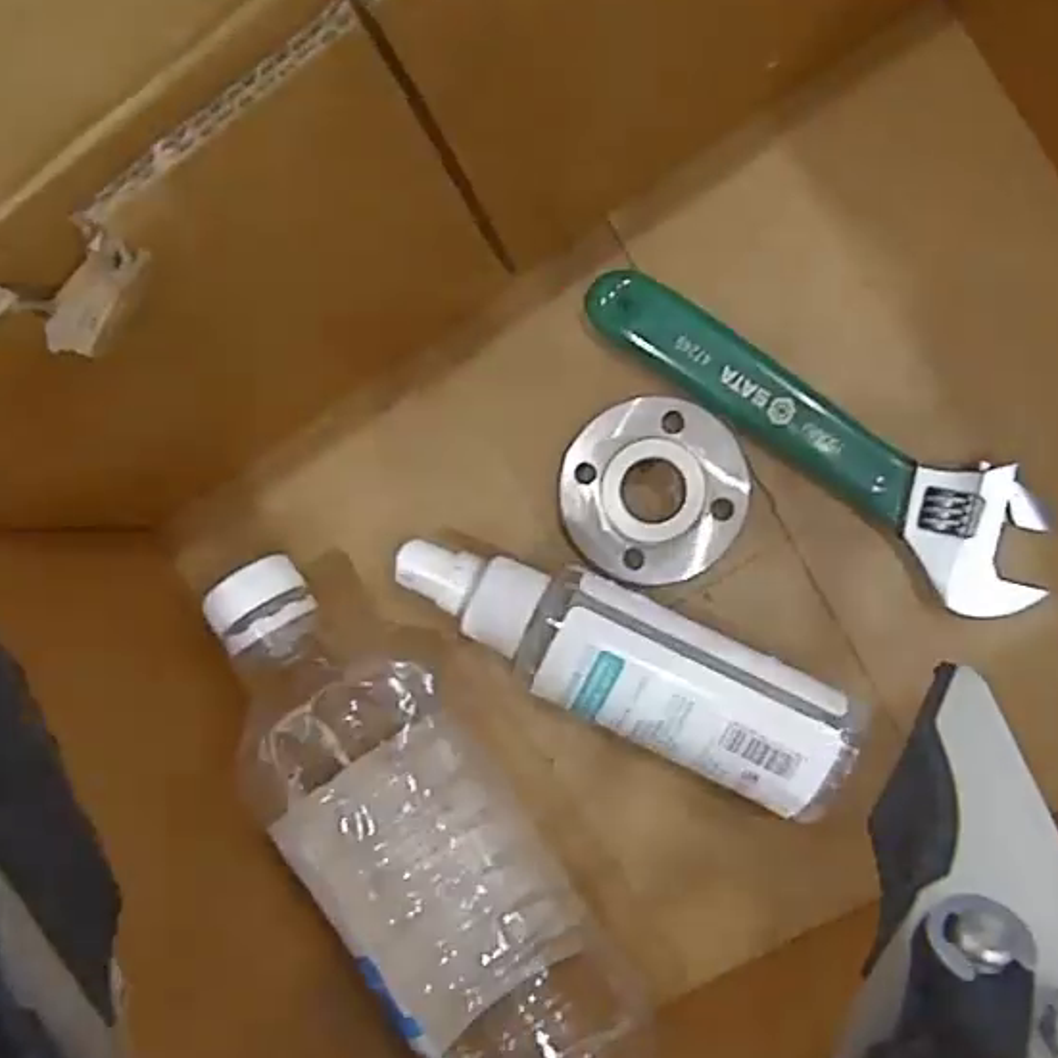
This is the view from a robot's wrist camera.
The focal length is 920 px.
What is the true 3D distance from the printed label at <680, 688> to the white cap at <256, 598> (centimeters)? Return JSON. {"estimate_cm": 12.3}
